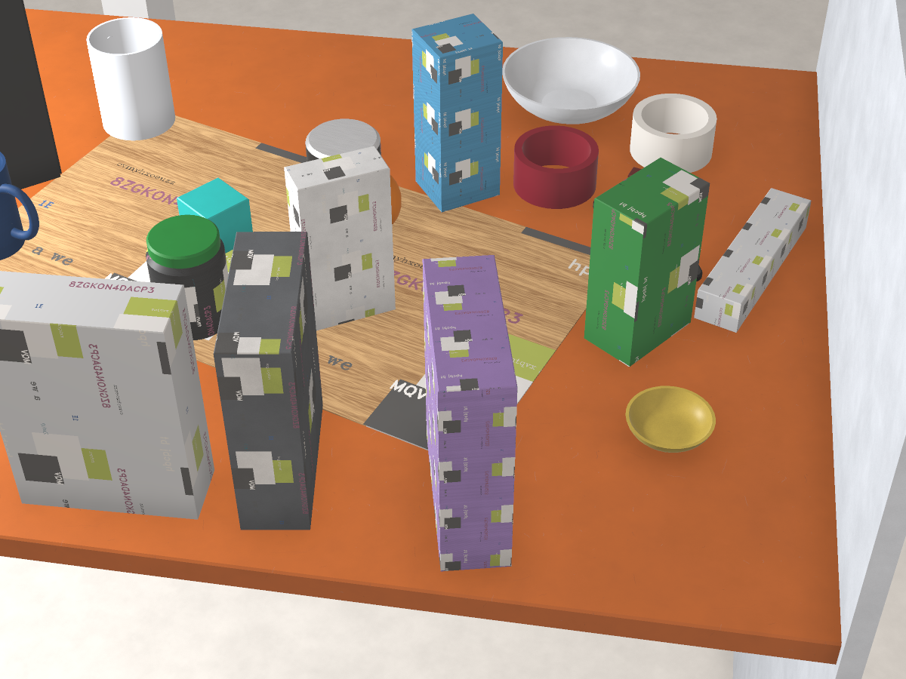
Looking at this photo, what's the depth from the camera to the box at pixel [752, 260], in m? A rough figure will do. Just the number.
1.5
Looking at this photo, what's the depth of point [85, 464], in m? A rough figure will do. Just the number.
1.2
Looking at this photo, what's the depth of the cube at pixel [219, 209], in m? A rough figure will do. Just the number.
1.5
